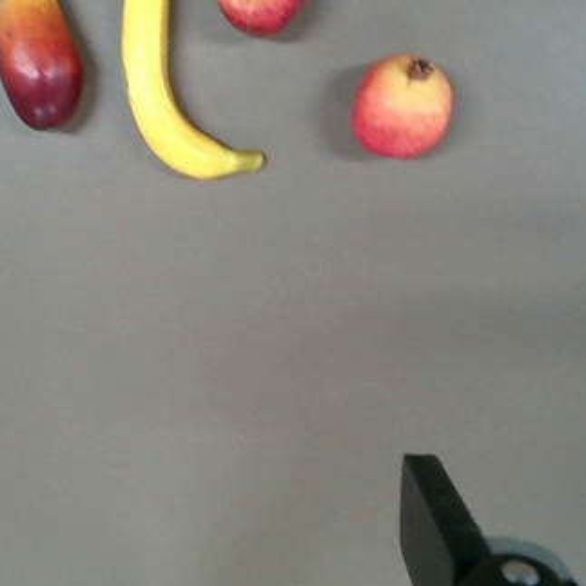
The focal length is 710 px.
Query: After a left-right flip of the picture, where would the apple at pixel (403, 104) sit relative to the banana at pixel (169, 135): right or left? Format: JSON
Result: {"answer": "left"}
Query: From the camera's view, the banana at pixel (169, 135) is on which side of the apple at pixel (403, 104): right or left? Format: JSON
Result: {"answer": "left"}
